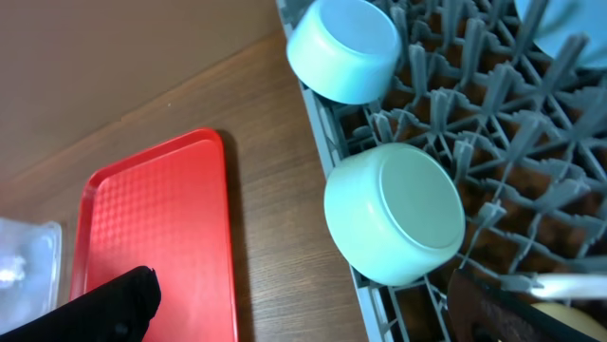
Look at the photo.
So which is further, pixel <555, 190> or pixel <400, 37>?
pixel <400, 37>
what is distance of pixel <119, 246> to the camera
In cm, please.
48.2
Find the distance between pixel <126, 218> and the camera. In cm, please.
49.4
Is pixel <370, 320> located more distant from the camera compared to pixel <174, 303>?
Nope
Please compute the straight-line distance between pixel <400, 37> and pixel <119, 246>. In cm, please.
49.8
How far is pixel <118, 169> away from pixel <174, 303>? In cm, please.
26.3
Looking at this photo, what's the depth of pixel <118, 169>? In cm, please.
53.2
